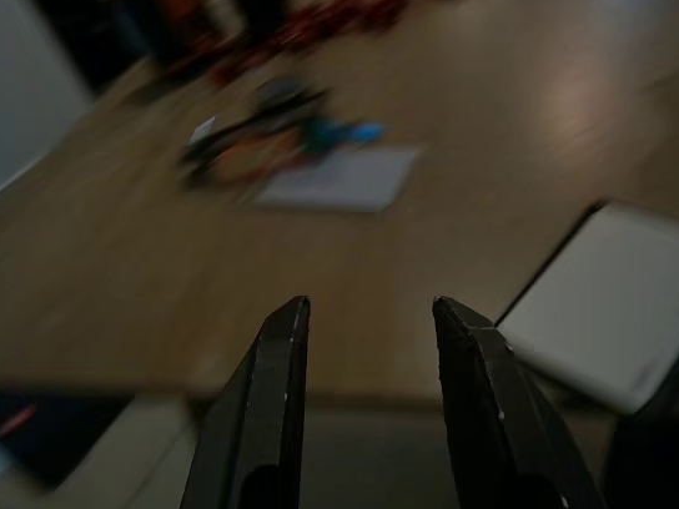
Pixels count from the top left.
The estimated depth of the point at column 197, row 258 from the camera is 0.290 metres.
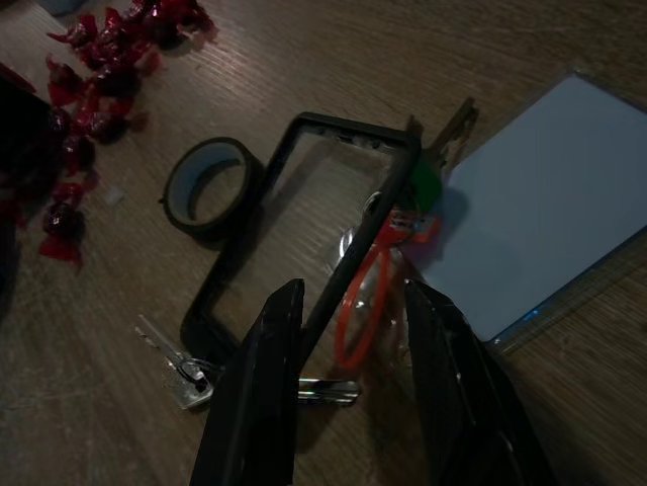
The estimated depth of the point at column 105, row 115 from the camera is 0.246 metres.
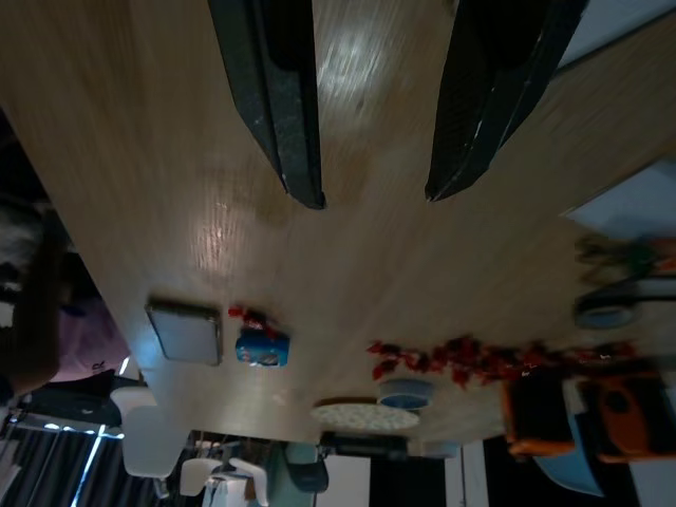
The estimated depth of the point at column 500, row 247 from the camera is 0.309 metres.
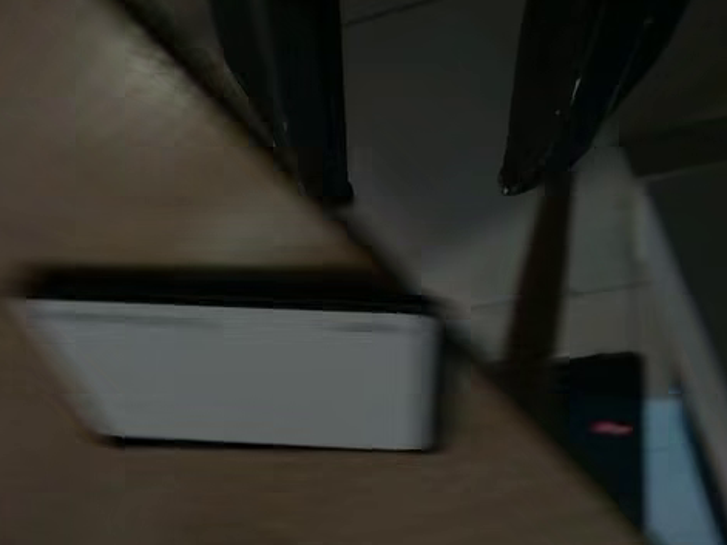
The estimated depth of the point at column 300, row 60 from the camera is 0.070 metres.
